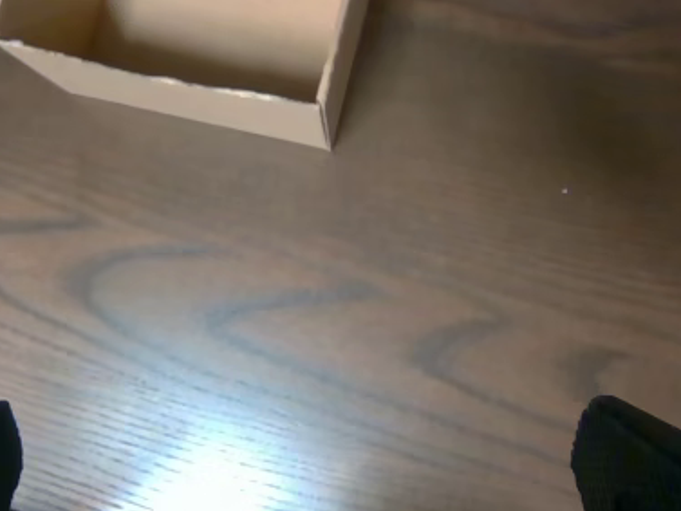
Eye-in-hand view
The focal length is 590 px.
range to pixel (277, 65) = 40 cm.
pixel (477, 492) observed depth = 38 cm.
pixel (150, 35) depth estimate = 40 cm.
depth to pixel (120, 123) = 40 cm.
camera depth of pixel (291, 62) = 40 cm.
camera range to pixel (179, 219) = 39 cm.
